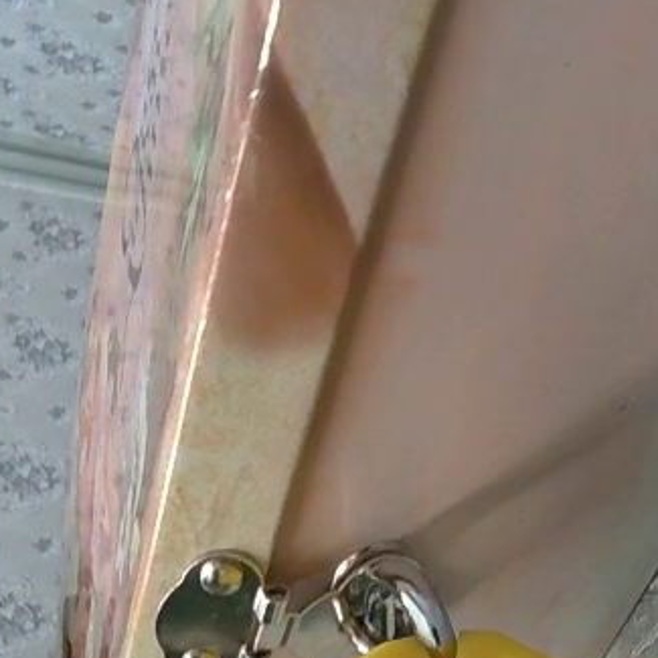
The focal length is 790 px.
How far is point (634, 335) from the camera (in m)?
0.102
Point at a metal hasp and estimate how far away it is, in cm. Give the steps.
Position in the image: (223, 618)
Endpoints: (156, 620), (445, 605)
Size in pixels = √((445 - 156)² + (620 - 605)²) = 289 px
Actual size ≈ 3.5 cm
Distance = focal length · actual size / size in pixels = 790 · 3.5 / 289 = 9.6 cm
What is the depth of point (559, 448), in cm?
10.8
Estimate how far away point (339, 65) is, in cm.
7.0
